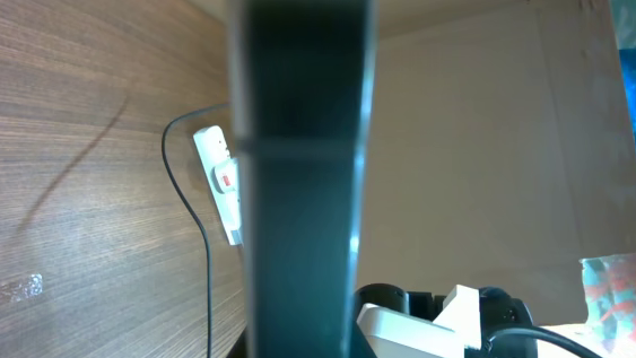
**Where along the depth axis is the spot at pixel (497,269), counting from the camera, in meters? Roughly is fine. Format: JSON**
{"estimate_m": 0.90}

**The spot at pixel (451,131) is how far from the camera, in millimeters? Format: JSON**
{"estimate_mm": 909}

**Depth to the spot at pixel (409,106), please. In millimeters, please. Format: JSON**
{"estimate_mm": 930}

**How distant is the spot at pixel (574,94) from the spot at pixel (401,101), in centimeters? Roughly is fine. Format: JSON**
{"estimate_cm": 38}

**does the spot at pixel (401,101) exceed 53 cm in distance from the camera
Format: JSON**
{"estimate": true}

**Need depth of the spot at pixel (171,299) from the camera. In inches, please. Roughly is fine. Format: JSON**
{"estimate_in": 18}

